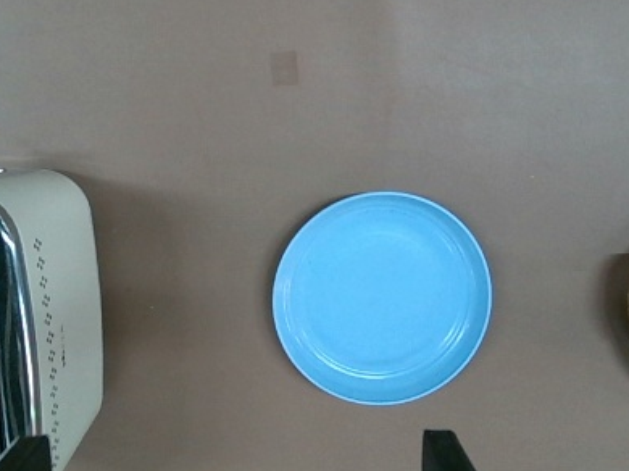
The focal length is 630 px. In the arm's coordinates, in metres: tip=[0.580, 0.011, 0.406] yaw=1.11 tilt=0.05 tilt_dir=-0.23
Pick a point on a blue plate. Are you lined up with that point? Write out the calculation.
Blue plate: at (381, 299)
Where the gripper would land: (264, 213)
Gap right in the picture ≈ 0.107 m
Gap up in the picture ≈ -0.082 m
Picture right, in the arm's axes = (cos(yaw), sin(yaw)) = (cos(1.11), sin(1.11)) = (0.445, 0.896)
Picture up, in the arm's axes = (-sin(yaw), cos(yaw)) = (-0.896, 0.445)
Move = gap right · picture right + gap up · picture up = 0.107 · (0.445, 0.896) + (-0.082) · (-0.896, 0.445) = (0.121, 0.059) m
New position = tip + move = (0.580, 0.011) + (0.121, 0.059) = (0.701, 0.070) m
Distance to move = √(0.121² + 0.059²) = 0.135 m
Lined up (within 0.02 m)? 0.135 ≥ 0.02, so no
